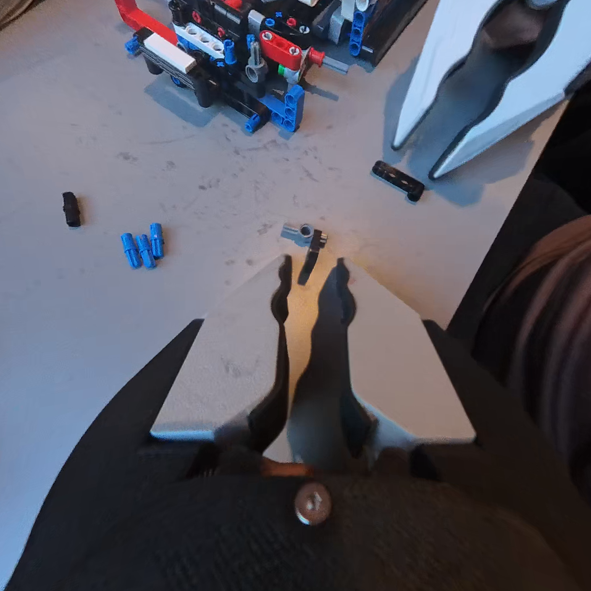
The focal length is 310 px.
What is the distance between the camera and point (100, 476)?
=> about 60 millimetres
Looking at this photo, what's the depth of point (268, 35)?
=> about 155 millimetres
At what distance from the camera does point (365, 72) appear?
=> about 189 millimetres
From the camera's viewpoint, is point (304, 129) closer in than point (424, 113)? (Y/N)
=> N
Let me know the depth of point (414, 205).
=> about 169 millimetres
